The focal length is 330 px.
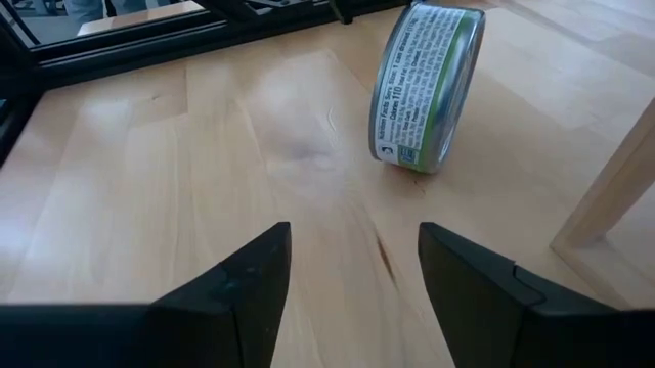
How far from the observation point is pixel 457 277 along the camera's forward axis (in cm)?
8.4

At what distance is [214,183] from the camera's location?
0.713ft

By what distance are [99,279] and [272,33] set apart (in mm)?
302

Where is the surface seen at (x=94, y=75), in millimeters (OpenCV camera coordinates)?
(-240, -114, 346)

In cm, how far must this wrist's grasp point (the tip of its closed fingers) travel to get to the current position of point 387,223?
7.3

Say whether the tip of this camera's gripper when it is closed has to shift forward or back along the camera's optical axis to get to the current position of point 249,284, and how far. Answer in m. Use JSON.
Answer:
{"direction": "back", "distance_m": 0.043}

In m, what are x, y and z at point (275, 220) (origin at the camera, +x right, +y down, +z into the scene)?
(-0.027, 0.021, 0.189)

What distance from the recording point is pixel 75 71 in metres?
0.336

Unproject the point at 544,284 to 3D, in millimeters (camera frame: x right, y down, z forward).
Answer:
(43, 19, 64)

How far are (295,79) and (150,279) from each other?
0.665 ft

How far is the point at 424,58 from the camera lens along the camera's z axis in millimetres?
151

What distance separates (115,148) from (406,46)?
0.232 m

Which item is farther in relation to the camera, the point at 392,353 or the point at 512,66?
the point at 512,66

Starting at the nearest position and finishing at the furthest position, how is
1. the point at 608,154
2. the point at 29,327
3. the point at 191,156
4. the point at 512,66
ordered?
1. the point at 29,327
2. the point at 608,154
3. the point at 191,156
4. the point at 512,66

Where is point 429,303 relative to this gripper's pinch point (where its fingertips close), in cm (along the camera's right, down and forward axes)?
(3.6, 3.4, 3.7)

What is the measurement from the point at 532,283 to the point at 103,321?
71mm

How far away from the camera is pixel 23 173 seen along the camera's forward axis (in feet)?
0.835

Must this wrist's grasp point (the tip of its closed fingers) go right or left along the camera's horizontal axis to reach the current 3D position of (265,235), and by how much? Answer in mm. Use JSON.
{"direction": "left", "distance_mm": 27}

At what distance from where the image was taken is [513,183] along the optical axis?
0.186 metres

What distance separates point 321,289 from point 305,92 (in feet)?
0.587

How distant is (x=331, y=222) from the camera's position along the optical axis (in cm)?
18.3

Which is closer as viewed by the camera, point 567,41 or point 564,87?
point 564,87

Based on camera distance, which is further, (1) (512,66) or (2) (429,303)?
(1) (512,66)

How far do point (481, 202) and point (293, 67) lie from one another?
21.5cm

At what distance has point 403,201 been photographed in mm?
187

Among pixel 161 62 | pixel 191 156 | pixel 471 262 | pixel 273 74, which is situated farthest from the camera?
pixel 161 62

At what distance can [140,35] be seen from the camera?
359 mm
